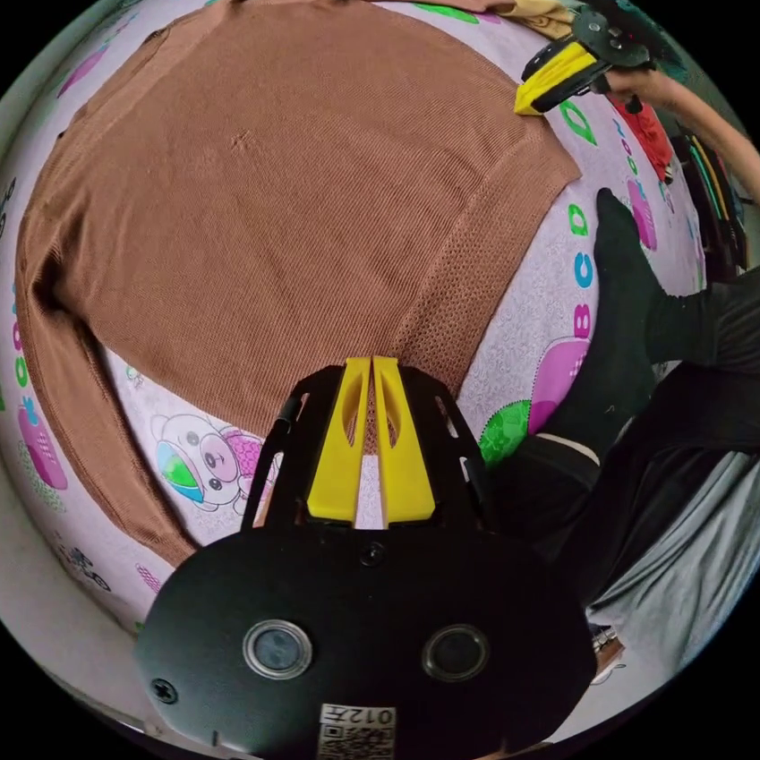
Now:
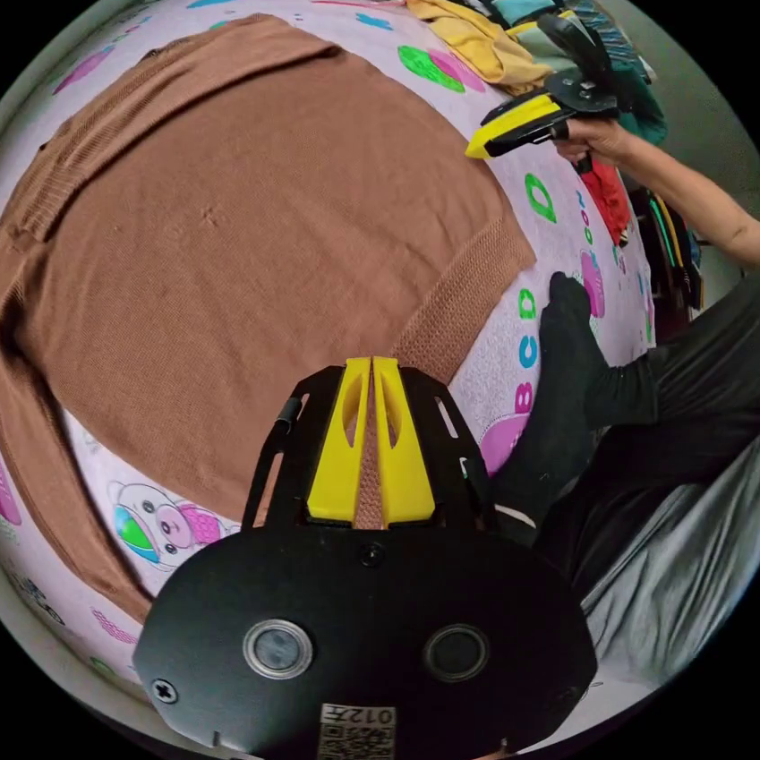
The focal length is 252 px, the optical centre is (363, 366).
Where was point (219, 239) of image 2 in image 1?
[252, 161]
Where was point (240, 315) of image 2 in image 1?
[279, 225]
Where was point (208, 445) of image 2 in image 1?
[251, 361]
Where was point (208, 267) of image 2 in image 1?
[243, 186]
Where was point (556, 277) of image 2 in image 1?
[603, 194]
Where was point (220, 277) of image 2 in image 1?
[256, 193]
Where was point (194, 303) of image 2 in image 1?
[232, 220]
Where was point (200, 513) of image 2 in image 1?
[245, 440]
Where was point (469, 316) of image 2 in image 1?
[519, 223]
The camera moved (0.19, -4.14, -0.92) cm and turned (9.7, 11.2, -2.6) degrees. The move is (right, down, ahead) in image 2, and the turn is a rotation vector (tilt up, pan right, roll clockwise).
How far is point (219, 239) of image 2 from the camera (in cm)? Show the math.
Same point in image 1: (252, 161)
Lens distortion: too large to triangulate
Depth ≈ 16.4 cm
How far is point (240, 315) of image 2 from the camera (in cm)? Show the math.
Same point in image 1: (279, 225)
Lens distortion: too large to triangulate
Depth ≈ 17.5 cm
